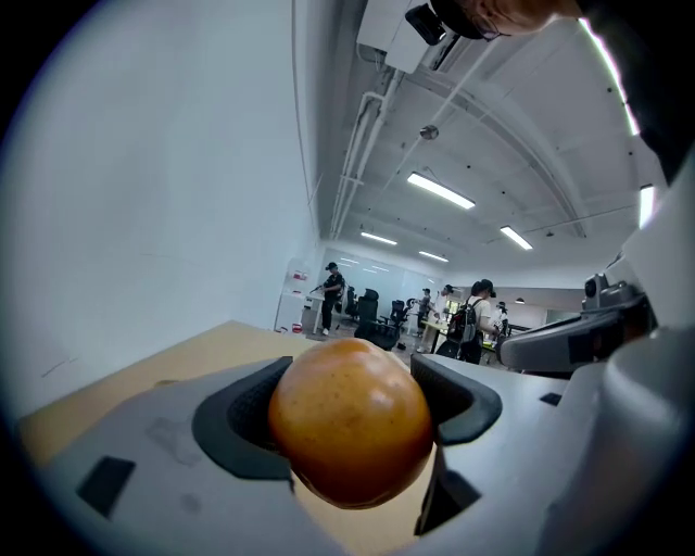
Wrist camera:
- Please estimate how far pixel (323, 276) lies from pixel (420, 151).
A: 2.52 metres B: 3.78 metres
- B
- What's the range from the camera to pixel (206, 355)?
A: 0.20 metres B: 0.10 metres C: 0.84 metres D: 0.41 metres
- D
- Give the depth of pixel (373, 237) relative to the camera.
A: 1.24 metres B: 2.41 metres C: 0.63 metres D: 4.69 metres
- D
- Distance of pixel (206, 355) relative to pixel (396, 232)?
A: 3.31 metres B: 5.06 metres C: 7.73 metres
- B
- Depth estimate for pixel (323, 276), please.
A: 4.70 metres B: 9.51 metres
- A
